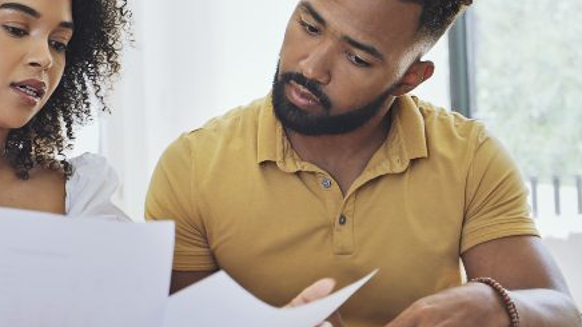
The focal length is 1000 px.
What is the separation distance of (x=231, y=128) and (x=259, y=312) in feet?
2.93

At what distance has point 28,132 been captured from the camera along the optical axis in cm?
154

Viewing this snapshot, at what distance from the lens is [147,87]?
14.5 feet

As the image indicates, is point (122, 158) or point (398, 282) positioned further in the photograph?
point (122, 158)

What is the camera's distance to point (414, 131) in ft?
5.40

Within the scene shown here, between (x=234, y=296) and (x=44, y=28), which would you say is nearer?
(x=234, y=296)

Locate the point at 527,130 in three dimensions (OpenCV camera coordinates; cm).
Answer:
(96, -14, 415)

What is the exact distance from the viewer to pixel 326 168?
5.34 ft

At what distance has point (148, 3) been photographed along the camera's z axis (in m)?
4.43

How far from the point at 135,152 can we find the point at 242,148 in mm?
2830

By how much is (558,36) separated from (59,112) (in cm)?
282

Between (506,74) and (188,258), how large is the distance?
288cm

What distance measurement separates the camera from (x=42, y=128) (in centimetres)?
159

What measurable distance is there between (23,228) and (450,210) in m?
1.01

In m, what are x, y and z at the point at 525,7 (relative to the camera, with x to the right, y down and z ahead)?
(0.94, -0.63, 4.13)

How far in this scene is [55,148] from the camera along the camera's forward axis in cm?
161

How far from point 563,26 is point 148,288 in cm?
353

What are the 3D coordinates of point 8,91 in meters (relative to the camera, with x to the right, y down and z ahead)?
(-0.39, -0.10, 1.37)

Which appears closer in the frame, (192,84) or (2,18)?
(2,18)

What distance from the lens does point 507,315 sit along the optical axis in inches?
44.6

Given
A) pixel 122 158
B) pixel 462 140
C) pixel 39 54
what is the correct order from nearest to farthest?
pixel 39 54 → pixel 462 140 → pixel 122 158

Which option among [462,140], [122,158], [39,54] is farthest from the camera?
[122,158]

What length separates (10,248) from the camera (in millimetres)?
693
